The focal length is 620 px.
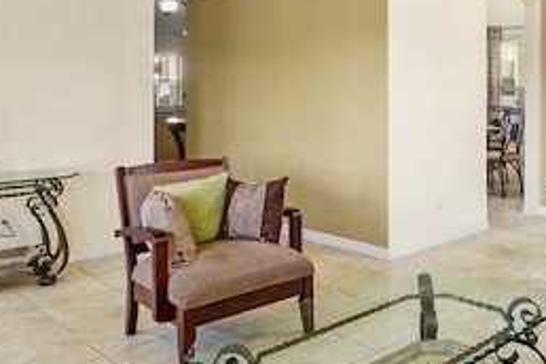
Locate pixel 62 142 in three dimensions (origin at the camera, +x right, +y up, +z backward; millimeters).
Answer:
(-1506, 325, -4861)

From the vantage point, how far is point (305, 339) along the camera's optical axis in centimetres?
247

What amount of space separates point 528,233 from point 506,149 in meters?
2.86

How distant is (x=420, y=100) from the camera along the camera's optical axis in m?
4.76

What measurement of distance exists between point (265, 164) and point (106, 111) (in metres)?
1.49

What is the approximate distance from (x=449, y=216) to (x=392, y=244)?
2.48 ft

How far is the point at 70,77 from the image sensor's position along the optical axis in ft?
15.8

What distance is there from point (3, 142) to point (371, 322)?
3.17m

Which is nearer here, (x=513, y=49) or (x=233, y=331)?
(x=233, y=331)

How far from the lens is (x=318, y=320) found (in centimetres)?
262

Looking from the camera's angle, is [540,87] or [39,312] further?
[540,87]

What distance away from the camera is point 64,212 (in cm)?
497

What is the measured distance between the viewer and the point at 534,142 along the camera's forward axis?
5.87 m

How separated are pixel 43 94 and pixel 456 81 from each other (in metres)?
3.21

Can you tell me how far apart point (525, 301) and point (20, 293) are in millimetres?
3268

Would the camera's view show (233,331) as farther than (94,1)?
No

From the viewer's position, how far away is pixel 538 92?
229 inches

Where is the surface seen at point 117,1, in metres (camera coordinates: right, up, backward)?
(-1.18, 1.43, -4.89)

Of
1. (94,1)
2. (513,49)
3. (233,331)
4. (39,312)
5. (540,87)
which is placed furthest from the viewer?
(513,49)

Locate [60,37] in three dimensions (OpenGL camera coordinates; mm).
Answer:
(-1533, 1096, -4744)

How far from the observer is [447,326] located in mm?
2557

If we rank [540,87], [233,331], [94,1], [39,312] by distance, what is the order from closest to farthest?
1. [233,331]
2. [39,312]
3. [94,1]
4. [540,87]

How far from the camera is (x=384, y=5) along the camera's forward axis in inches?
174
